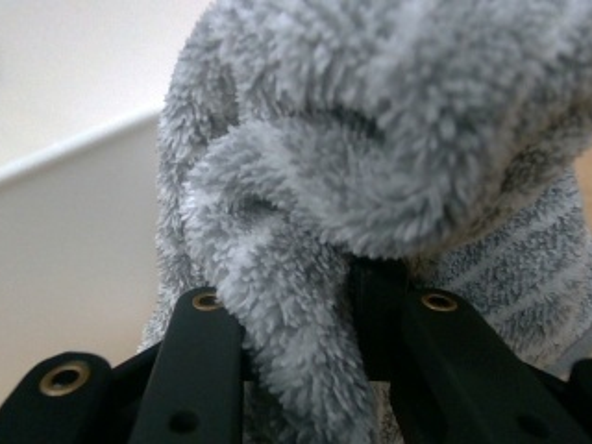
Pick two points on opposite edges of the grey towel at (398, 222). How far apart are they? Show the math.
Physical size ≈ 10.8 cm
Endpoints: (160, 222), (585, 222)
Size in the image = 585 − 160 = 425 px
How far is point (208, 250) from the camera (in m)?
0.081
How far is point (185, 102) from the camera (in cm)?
8.3
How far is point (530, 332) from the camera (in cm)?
10.7
